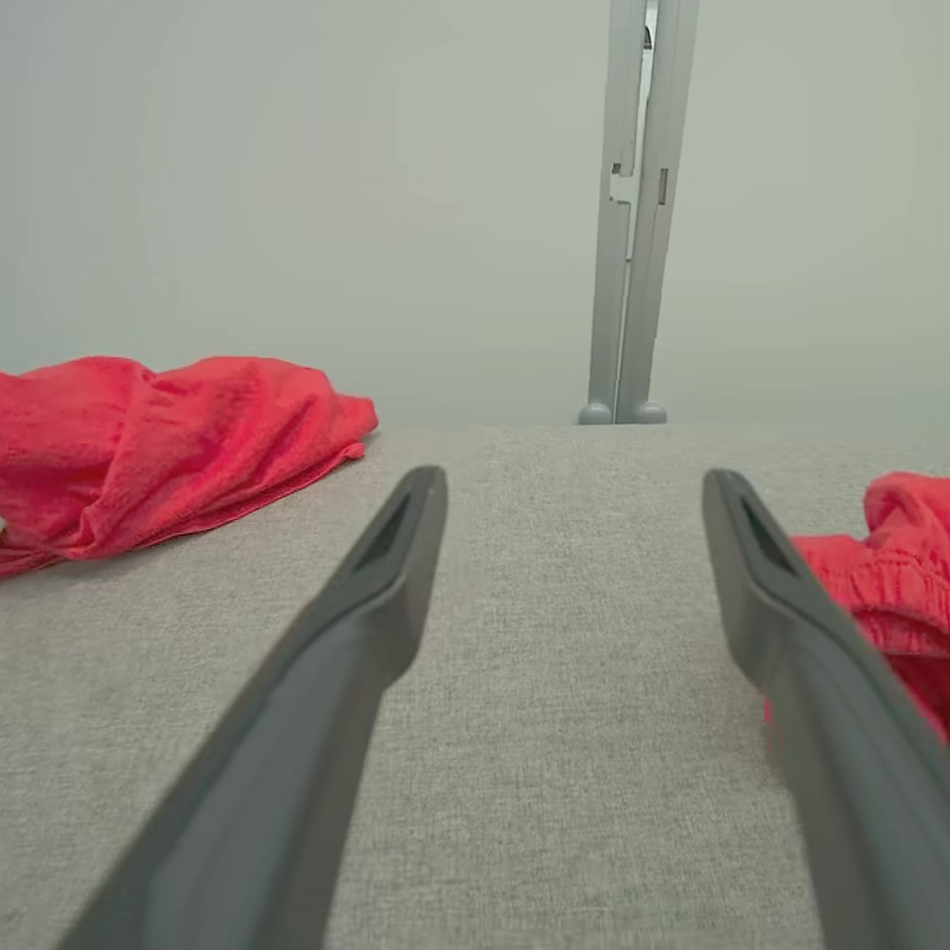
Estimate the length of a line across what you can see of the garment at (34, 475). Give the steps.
Physical size ~ 8.6 cm
Edges: (2, 373), (61, 559)
Size in the image = sqrt((61 - 2)**2 + (559 - 373)**2) = 195 px
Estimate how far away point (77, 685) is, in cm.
24.3
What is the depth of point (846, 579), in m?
0.19
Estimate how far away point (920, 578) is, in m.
0.18
